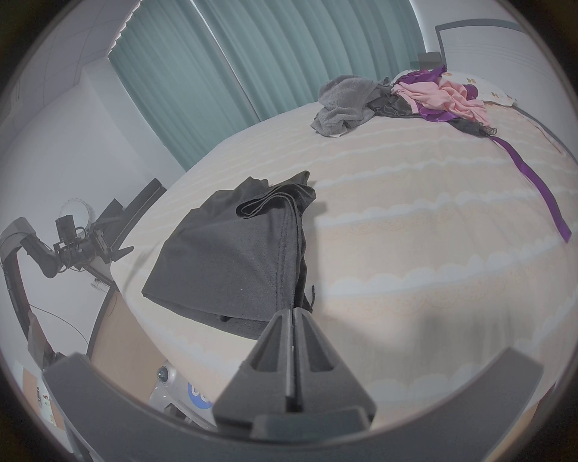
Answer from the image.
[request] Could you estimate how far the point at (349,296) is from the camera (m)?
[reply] 0.109 metres.
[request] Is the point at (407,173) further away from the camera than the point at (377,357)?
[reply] Yes.
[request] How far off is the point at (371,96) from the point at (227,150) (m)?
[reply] 0.732 metres.
